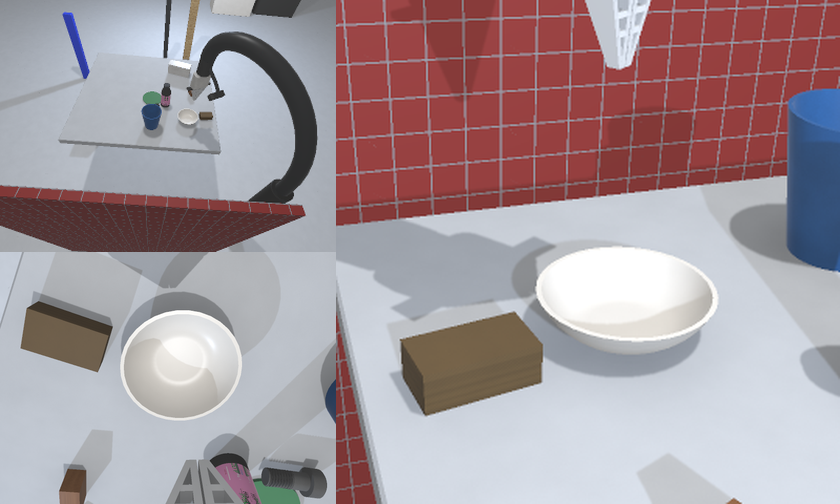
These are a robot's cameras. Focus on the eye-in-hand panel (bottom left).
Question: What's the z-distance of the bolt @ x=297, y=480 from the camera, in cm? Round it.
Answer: approx. 31cm

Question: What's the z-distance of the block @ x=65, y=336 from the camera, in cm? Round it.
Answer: approx. 23cm

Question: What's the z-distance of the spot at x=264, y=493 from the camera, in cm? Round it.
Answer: approx. 34cm

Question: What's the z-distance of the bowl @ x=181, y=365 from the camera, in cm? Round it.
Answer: approx. 26cm

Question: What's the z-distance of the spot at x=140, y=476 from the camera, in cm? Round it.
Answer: approx. 33cm

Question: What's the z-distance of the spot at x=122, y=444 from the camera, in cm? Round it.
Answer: approx. 31cm

